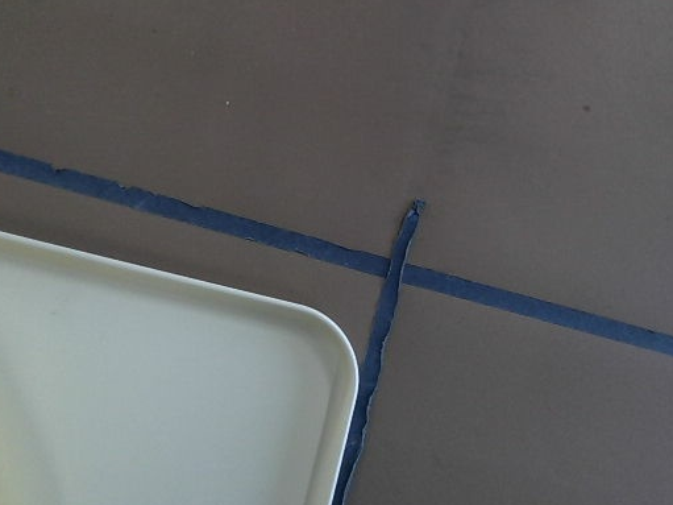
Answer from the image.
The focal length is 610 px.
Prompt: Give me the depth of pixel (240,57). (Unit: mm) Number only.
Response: 306

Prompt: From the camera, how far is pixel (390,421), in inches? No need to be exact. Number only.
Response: 11

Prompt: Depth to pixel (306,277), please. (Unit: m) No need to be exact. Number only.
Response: 0.30

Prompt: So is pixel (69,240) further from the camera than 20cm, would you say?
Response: yes

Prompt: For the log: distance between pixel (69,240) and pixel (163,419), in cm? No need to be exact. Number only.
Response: 9

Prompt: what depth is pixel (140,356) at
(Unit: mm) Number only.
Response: 282

